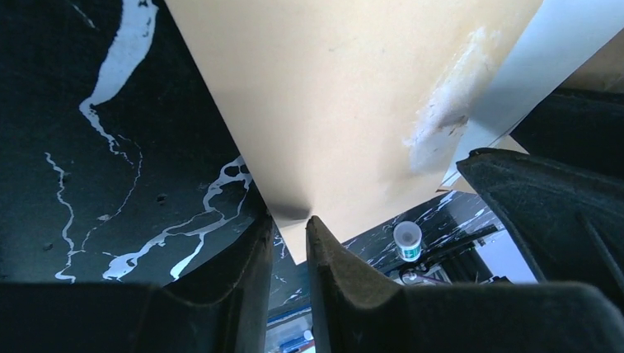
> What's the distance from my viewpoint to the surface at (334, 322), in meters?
around 0.061 m
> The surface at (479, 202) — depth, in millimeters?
around 343 mm
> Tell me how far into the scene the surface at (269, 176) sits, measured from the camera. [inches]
around 4.6 in
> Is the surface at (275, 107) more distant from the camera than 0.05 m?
yes
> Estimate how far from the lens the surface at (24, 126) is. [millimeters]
around 63 mm
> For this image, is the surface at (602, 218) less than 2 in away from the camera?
no
